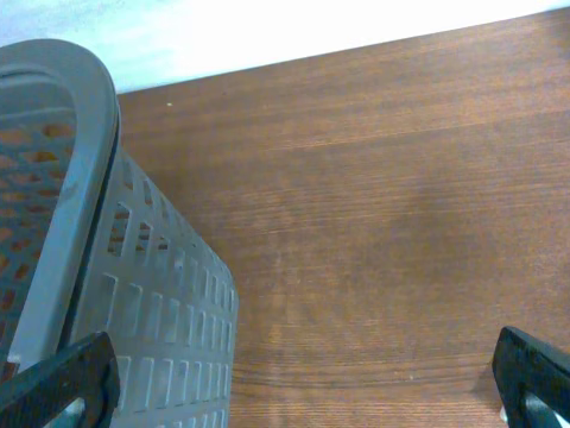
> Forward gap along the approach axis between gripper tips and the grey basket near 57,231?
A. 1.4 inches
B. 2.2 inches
B
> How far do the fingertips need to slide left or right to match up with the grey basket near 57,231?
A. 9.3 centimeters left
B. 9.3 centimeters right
A
